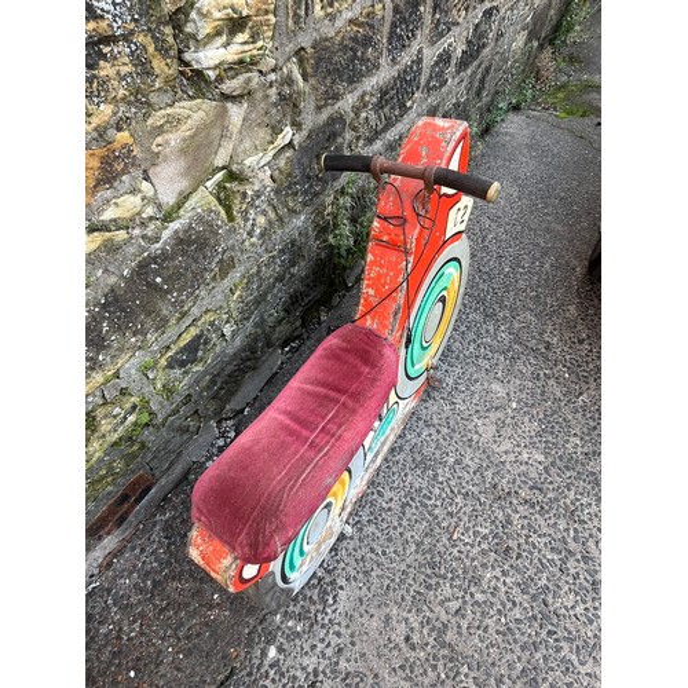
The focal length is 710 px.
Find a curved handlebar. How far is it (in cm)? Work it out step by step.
Location: (413, 172)
Edge pixels: (321, 157), (500, 189)
Size in the image = √((500 − 321)² + (189 − 157)²) = 182 px
Actual size ≈ 36.7 cm
Distance from the camera = focal length × actual size / size in the image = 710 × 36.7 / 182 = 143.2 cm
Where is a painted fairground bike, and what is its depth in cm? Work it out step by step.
Location: (346, 377)
Edge pixels: (234, 592), (465, 125)
Size in the image = √((465 − 234)² + (592 − 125)²) = 521 px
Actual size ≈ 110.2 cm
Distance from the camera = focal length × actual size / size in the image = 710 × 110.2 / 521 = 150.2 cm
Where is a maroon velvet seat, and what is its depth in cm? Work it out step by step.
Location: (296, 446)
Edge pixels: (222, 540), (381, 339)
Size in the image = √((381 − 222)² + (540 − 339)²) = 256 px
Actual size ≈ 49.8 cm
Distance from the camera = focal length × actual size / size in the image = 710 × 49.8 / 256 = 138.1 cm
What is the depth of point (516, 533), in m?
1.791
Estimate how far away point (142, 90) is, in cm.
126.8
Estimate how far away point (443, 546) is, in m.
1.761
